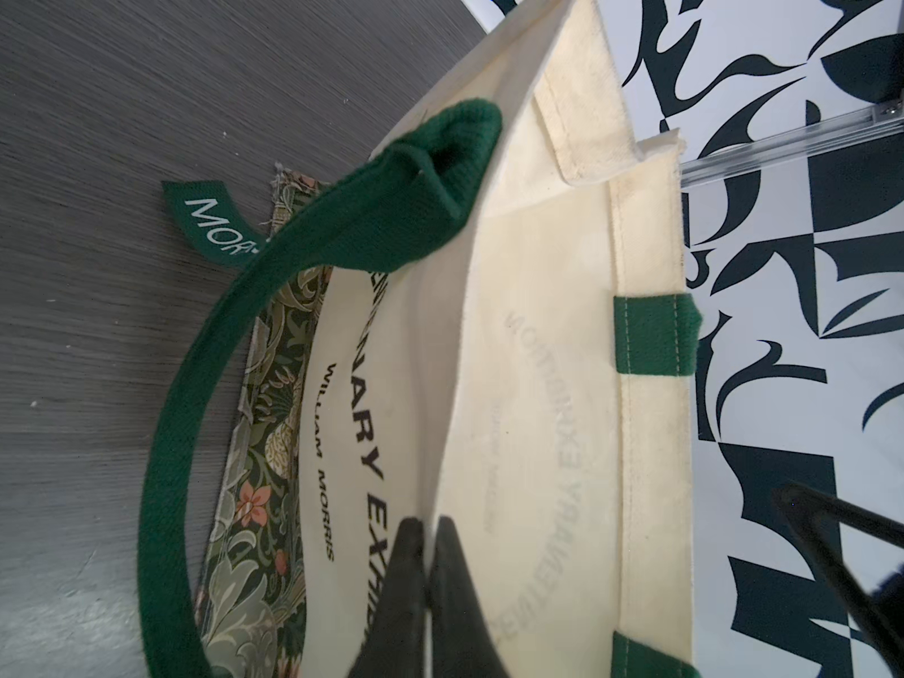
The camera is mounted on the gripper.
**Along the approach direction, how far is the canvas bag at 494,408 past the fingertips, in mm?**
about 118 mm

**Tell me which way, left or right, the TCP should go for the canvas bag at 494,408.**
right

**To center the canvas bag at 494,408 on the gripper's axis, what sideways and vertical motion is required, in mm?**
right by 49 mm; down by 51 mm

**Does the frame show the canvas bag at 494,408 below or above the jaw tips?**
above

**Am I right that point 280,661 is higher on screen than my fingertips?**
no

